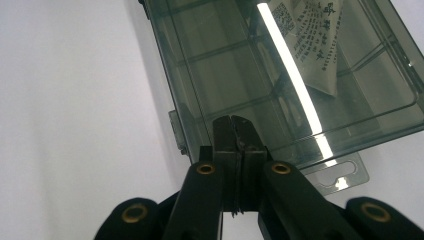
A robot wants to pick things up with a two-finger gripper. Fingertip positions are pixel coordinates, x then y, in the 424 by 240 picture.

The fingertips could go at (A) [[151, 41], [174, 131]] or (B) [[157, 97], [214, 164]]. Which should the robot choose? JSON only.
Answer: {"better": "B", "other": "finger_hits_object"}

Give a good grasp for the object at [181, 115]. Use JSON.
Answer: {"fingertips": [[161, 136], [210, 121]]}

